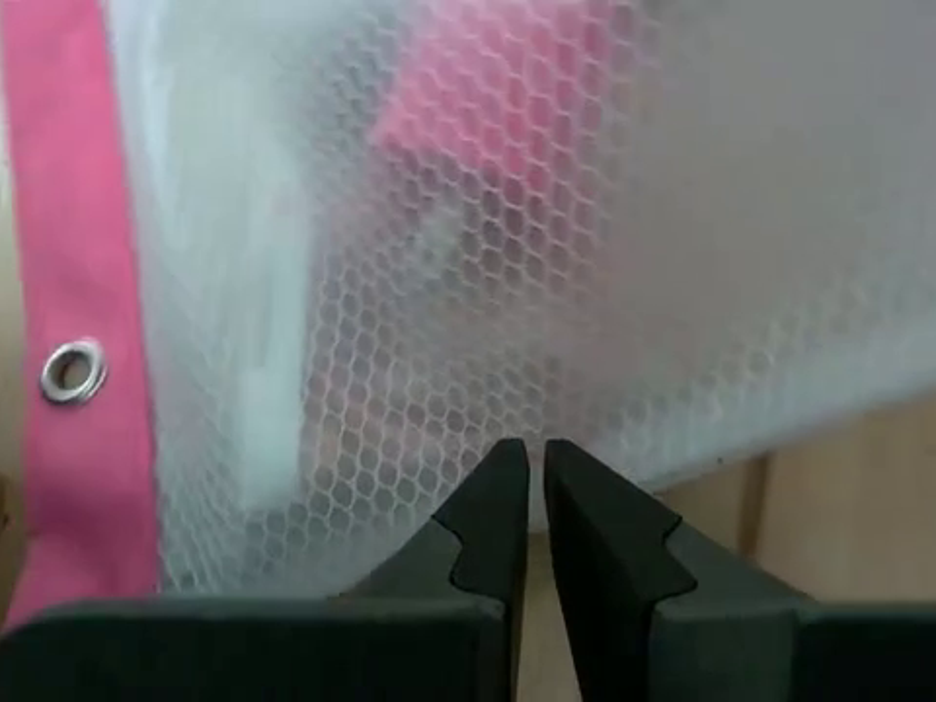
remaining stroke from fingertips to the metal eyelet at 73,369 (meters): 0.018
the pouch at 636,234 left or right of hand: right
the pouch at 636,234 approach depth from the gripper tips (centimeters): 1.2
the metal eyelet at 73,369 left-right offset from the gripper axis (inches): left by 3.6
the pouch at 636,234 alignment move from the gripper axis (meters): right by 0.016, then up by 0.038
